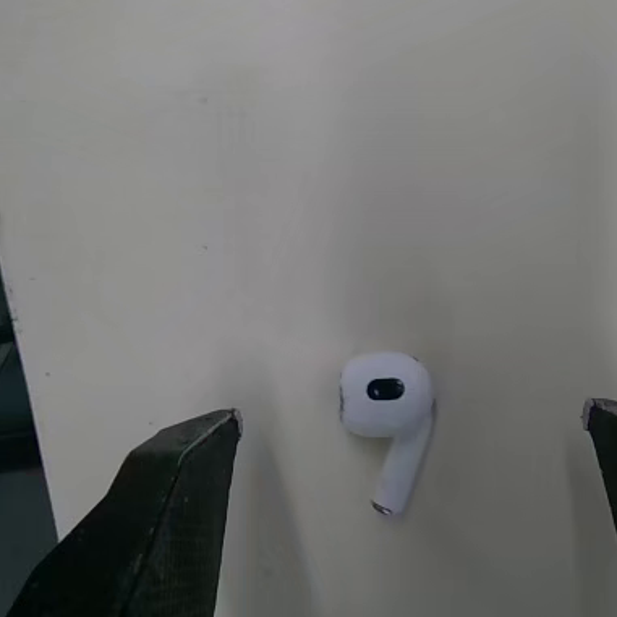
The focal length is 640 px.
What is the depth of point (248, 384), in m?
0.12
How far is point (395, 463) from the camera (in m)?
0.12
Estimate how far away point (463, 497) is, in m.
0.13
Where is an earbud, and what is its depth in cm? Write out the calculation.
Location: (386, 384)
Endpoints: (387, 353), (387, 514)
Size in the image = 514 - 353 = 161 px
Actual size ≈ 3.2 cm
Distance from the camera = focal length * actual size / size in the image = 640 * 3.2 / 161 = 12.7 cm
